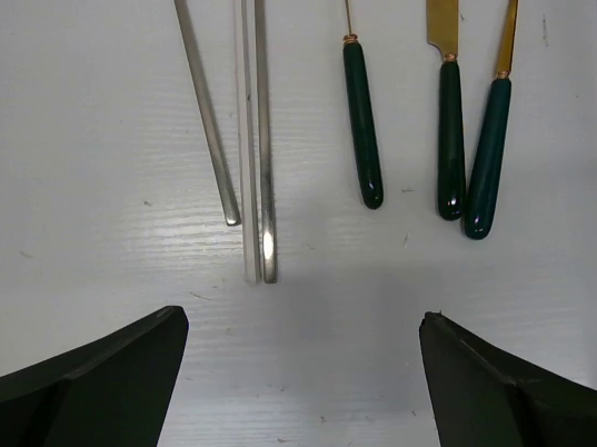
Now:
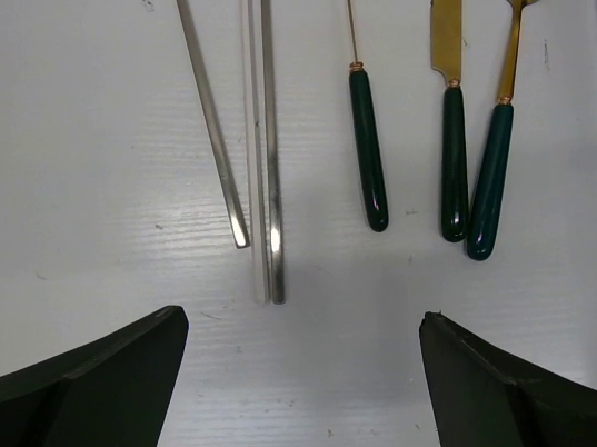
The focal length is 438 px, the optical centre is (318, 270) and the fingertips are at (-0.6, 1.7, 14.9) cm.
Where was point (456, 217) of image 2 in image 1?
[453, 196]
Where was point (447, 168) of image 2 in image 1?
[444, 144]
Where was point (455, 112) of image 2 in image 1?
[451, 88]
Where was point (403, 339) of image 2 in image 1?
[402, 332]
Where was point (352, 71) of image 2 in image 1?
[346, 44]
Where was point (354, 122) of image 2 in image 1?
[348, 97]
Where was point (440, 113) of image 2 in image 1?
[436, 88]
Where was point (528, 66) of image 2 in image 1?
[526, 40]
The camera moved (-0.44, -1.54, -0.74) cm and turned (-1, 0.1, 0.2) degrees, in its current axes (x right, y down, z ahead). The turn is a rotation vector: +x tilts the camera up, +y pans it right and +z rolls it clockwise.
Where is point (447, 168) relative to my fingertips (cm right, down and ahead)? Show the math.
Same point in image 1: (444, 144)
Lens distortion: small
With the camera's turn undone = (444, 144) rotated by (1, -0.1, -0.2) degrees = (443, 135)
Disparity in y = 135 - 168 = -33 px
Pixels from centre = 135 - 270 = -135 px
Depth = (focal length × move down - pixels from centre × move ahead) / disparity = (438 × (-1.54) - (-135) × (-0.74)) / (-33) = (-674.52 - 99.9) / (-33) = -774.42 / (-33) = 23.5 cm
Right of the camera = (x - centre x) × depth / focal length = (447 - 318) × 23.5 / 438 = 6.9 cm
Down from the camera = (y - centre y) × depth / focal length = (168 - 270) × 23.5 / 438 = -5.5 cm
Offset = (right, down, depth) - fingertips = (6.9, -5.5, 23.5) - (-0.6, 1.7, 14.9) = (7.5, -7.2, 8.6) cm
Between the fingers? no
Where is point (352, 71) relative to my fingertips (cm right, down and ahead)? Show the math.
Same point in image 1: (346, 44)
Lens distortion: small
With the camera's turn undone = (346, 44) rotated by (1, -0.1, -0.2) degrees = (345, 34)
Disparity in y = 34 - 71 = -37 px
Pixels from centre = 34 - 270 = -236 px
Depth = (focal length × move down - pixels from centre × move ahead) / disparity = (438 × (-1.54) - (-236) × (-0.74)) / (-37) = (-674.52 - 174.64) / (-37) = -849.16 / (-37) = 23.0 cm
Right of the camera = (x - centre x) × depth / focal length = (352 - 318) × 23.0 / 438 = 1.8 cm
Down from the camera = (y - centre y) × depth / focal length = (71 - 270) × 23.0 / 438 = -10.4 cm
Offset = (right, down, depth) - fingertips = (1.8, -10.4, 23.0) - (-0.6, 1.7, 14.9) = (2.4, -12.1, 8.1) cm
Between the fingers? no
